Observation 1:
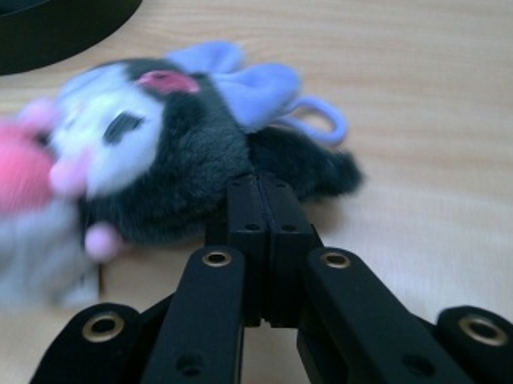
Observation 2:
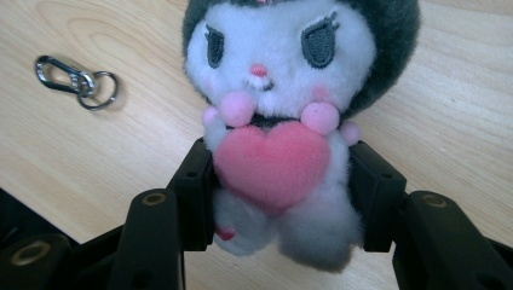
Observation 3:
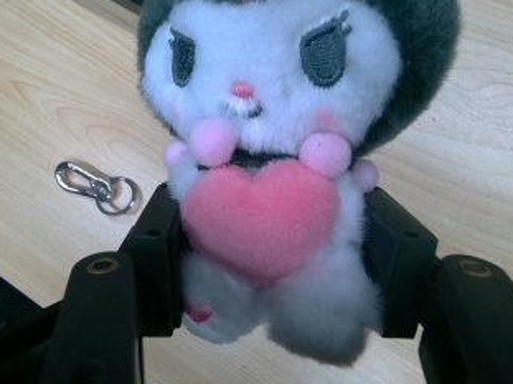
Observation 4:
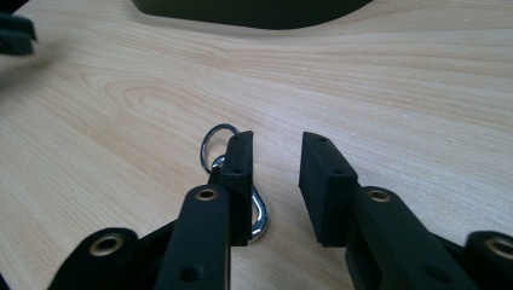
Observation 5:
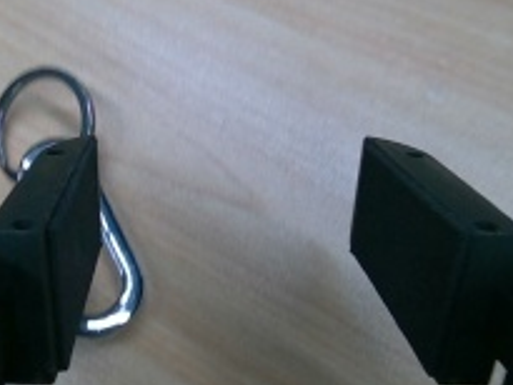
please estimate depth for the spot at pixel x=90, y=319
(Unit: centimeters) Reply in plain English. About 11.6 centimetres.
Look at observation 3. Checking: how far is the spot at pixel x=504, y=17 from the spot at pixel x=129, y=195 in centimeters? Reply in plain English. Roughly 26.8 centimetres in a straight line.
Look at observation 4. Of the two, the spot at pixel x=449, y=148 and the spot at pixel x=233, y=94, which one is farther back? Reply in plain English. The spot at pixel x=233, y=94 lies farther out.
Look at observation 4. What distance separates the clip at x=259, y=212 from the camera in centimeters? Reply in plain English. I'd say 12.3 centimetres.
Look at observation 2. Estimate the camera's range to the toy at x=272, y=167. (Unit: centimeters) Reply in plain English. I'd estimate 7.2 centimetres.
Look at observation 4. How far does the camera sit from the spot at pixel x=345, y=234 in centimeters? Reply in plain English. Around 7.9 centimetres.
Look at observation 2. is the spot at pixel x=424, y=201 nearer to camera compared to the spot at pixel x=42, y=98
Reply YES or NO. YES
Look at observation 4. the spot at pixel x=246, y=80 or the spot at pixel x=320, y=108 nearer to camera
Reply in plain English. That would be the spot at pixel x=320, y=108.
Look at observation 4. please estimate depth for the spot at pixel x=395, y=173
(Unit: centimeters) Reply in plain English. Roughly 11.9 centimetres from the viewpoint.
